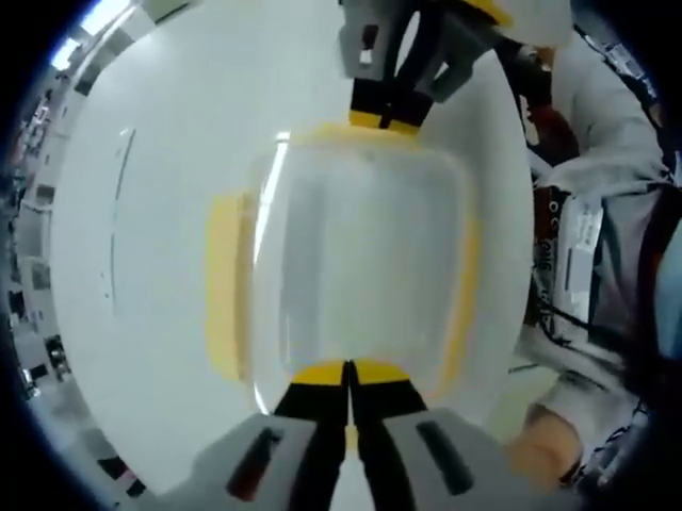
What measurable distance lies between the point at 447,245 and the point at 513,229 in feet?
0.297

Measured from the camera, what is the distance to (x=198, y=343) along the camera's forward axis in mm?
198

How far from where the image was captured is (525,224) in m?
0.195

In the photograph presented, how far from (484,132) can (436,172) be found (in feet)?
0.307

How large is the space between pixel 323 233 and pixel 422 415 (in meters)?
0.163

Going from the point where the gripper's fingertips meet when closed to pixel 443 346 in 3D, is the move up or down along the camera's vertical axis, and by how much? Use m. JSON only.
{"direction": "down", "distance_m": 0.042}

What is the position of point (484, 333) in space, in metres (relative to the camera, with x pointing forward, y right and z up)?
(0.198, 0.149, -0.085)

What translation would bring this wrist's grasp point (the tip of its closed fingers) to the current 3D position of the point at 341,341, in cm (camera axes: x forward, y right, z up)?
(7.3, -0.2, -2.9)

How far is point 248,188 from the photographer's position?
0.193 meters

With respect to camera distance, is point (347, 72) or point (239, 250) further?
point (239, 250)

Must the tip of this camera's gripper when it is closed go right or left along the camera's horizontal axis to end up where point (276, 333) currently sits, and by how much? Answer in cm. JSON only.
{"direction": "left", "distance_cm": 6.3}

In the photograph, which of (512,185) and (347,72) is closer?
(347,72)

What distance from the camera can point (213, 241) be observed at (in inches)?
7.66

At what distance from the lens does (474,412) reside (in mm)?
201

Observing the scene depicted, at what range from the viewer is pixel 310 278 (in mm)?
196

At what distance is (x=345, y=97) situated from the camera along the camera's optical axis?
0.191 meters

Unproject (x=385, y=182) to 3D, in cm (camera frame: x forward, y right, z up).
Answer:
(19.3, 3.5, 6.5)

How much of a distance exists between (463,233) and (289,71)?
262 mm

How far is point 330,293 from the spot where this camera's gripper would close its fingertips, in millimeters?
74

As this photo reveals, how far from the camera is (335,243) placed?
19.5cm

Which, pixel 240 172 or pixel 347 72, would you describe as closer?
pixel 347 72

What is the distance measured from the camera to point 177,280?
7.71 inches

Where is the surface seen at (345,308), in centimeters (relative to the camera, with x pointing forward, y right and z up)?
(19.6, 0.0, -4.7)

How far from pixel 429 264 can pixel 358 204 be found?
0.276ft

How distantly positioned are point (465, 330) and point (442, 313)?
0.036 meters
